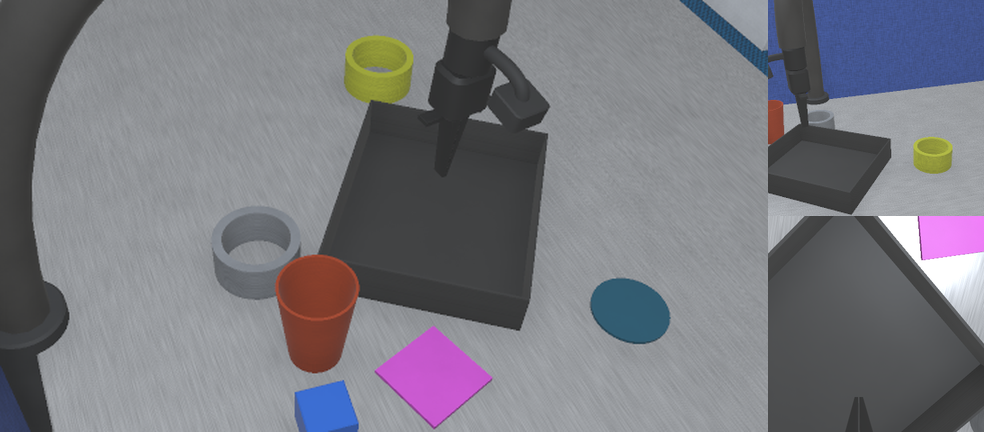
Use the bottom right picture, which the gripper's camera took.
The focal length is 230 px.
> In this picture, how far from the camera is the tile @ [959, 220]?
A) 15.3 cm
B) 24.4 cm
B)
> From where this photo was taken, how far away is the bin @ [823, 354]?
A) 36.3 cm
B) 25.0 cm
B)
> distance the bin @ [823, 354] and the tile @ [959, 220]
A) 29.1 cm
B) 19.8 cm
B)
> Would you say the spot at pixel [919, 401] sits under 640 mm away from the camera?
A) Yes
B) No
A)
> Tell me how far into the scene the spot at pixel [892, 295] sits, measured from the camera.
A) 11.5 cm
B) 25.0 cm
B)
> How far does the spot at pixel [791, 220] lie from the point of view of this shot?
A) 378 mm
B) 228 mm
B)
